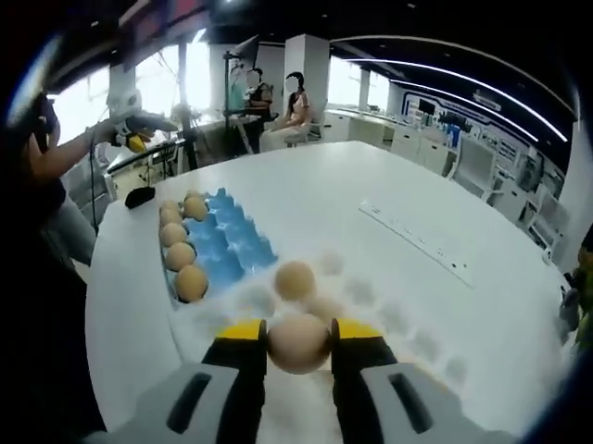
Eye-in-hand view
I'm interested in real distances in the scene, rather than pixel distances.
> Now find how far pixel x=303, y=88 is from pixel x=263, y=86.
26.3 in.
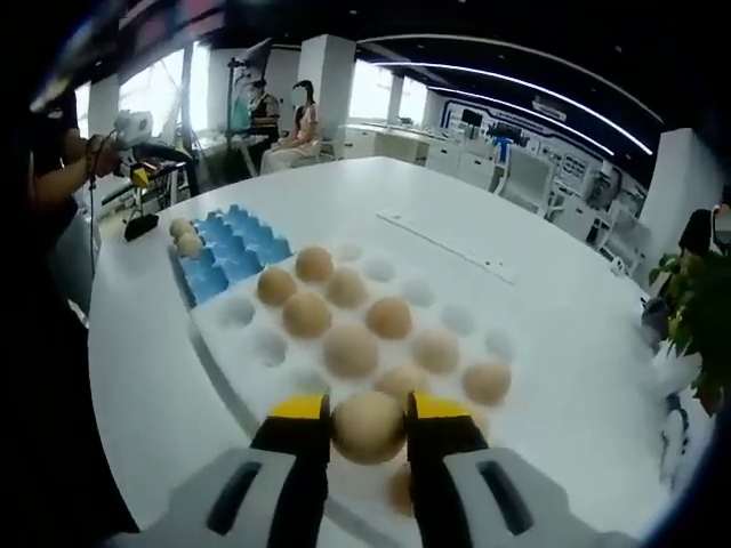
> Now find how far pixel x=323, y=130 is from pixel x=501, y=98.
240.6 in.
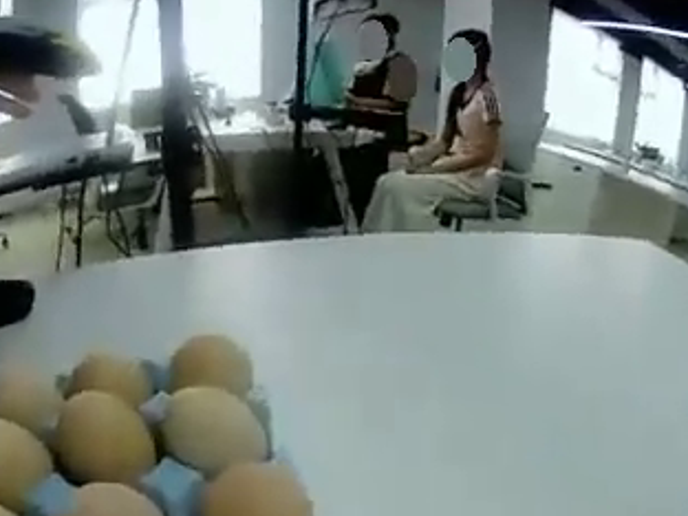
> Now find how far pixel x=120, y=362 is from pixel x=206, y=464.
3.0 in.
